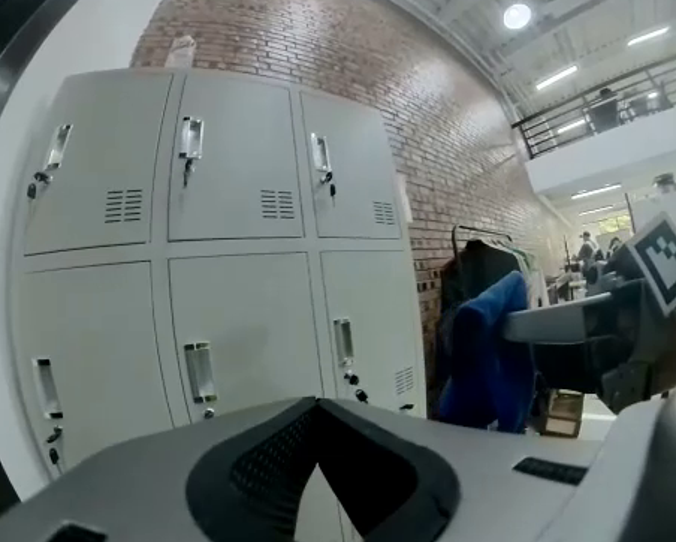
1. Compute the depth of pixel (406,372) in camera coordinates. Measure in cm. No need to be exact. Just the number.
56
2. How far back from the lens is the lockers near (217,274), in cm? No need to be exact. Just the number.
37
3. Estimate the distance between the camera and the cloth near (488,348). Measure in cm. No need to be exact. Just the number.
16
